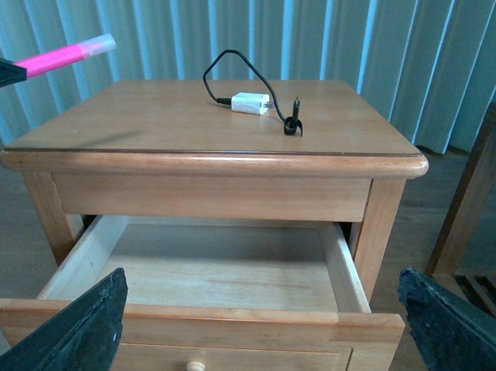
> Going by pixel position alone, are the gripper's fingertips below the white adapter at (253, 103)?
Yes.
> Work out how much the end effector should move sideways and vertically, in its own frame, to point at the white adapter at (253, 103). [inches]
You'd move 0.9 in right and 1.8 in down.
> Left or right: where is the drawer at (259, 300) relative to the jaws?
For the drawer at (259, 300), it's right.
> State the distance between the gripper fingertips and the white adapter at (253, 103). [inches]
Distance is 16.0 in.
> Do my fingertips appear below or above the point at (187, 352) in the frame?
The fingertips appear above the point at (187, 352) in the frame.
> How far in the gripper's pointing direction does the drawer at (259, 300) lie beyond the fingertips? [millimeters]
Something like 237 mm.
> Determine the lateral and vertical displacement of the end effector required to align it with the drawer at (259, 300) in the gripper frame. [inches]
Move the gripper 1.1 in right and 10.3 in down.
